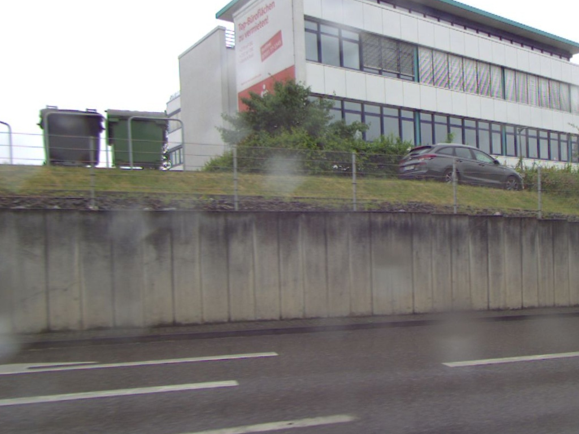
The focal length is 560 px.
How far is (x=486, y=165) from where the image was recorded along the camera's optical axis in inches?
504

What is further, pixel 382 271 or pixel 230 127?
pixel 230 127

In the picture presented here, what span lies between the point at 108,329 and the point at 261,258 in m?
2.94

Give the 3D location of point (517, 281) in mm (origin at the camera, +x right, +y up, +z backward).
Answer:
(5433, -1482, -12701)

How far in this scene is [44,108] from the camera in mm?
12337

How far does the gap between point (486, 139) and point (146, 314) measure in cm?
2929

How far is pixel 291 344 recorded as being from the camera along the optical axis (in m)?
10.8

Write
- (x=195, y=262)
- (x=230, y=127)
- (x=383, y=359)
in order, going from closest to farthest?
(x=195, y=262), (x=383, y=359), (x=230, y=127)

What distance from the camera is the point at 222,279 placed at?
415 inches

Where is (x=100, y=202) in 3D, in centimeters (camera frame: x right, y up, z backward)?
(-326, 23, -1015)

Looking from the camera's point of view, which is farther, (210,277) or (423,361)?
(423,361)

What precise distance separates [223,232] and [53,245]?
2.83 meters

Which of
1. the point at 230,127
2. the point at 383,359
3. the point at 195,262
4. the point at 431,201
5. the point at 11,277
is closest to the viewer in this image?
the point at 11,277

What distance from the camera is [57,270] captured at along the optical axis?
9.67 metres

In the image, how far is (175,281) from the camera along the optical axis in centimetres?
1026

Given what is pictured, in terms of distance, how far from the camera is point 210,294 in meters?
10.5

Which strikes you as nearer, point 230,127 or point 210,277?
point 210,277

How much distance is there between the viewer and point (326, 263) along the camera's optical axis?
1119cm

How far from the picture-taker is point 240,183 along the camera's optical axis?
41.2 feet

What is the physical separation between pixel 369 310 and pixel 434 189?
180 inches

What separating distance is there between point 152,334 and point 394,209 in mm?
5458

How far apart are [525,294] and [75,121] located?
10.9 metres

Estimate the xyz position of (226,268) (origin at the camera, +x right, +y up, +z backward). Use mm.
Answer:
(-1159, -937, -10570)
